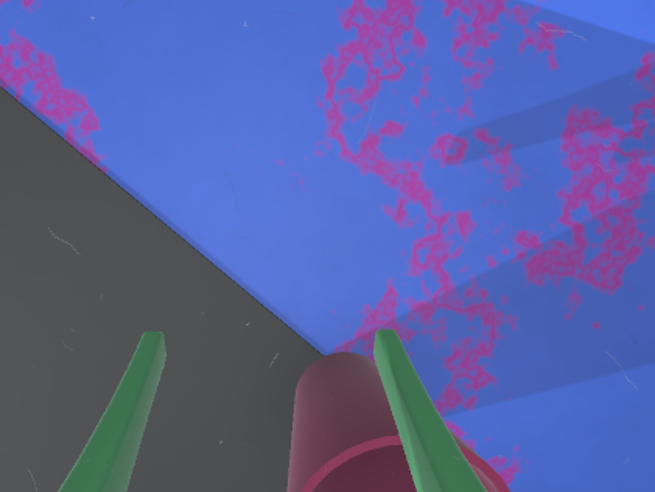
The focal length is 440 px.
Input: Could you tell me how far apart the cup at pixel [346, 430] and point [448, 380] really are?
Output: 12.2 cm
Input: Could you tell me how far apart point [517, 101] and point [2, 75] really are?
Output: 26.1 cm
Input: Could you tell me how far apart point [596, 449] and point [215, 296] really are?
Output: 22.9 cm
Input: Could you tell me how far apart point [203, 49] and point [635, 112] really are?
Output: 22.4 cm
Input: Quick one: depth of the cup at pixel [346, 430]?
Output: 14.7 cm
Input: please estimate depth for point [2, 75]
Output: 20.2 cm
